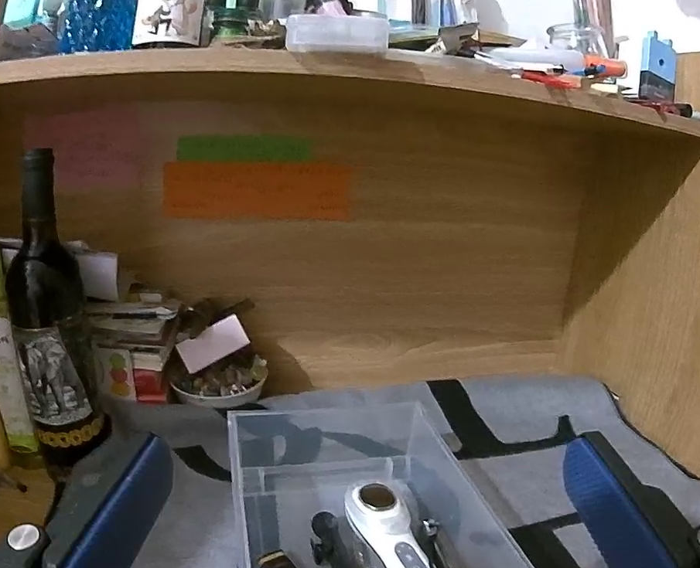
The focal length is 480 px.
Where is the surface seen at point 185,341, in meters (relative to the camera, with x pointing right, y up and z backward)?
(-0.169, -0.058, -0.462)

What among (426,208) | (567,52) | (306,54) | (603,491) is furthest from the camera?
(426,208)

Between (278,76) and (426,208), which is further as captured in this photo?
(426,208)

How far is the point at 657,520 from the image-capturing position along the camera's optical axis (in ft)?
0.215

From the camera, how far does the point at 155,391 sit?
43.3 cm

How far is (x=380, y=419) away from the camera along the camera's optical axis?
1.279 feet

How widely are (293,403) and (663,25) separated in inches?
25.88

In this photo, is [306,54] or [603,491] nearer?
[603,491]

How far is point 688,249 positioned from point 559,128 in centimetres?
23.6

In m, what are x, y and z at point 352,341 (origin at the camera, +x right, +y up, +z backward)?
(0.003, -0.070, -0.581)

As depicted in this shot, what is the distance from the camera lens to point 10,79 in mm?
237

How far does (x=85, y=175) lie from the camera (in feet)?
1.504

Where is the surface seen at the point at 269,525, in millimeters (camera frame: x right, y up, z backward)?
(-65, -190, -336)

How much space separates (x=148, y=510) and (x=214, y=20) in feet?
1.117

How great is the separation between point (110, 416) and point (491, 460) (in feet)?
1.233

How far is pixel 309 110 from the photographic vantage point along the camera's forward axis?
1.611 feet

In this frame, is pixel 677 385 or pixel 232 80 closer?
pixel 232 80

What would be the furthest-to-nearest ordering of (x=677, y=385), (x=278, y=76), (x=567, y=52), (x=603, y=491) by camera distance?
1. (x=677, y=385)
2. (x=567, y=52)
3. (x=278, y=76)
4. (x=603, y=491)

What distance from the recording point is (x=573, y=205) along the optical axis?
585mm

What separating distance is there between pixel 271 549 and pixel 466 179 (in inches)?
17.71

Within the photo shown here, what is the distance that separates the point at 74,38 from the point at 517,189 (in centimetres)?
51.1

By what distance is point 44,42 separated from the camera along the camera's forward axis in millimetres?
271

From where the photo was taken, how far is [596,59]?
35.6cm
